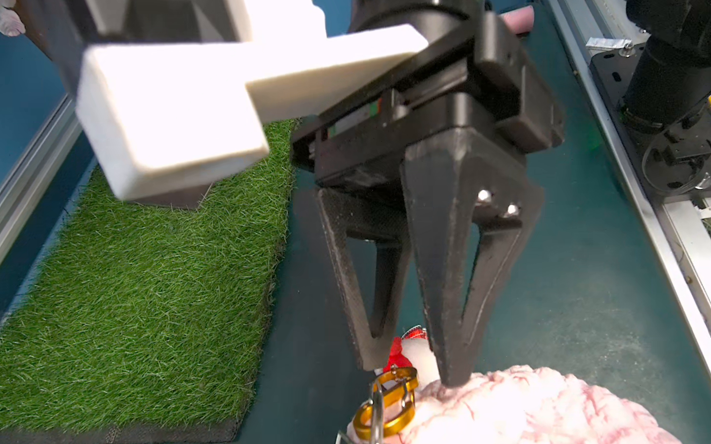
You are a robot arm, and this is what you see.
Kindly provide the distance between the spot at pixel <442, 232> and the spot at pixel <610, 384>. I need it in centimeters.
I'd say 21.9 centimeters.
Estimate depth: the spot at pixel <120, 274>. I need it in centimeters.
40.5 centimeters, roughly.
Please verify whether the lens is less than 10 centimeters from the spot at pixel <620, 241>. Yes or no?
no
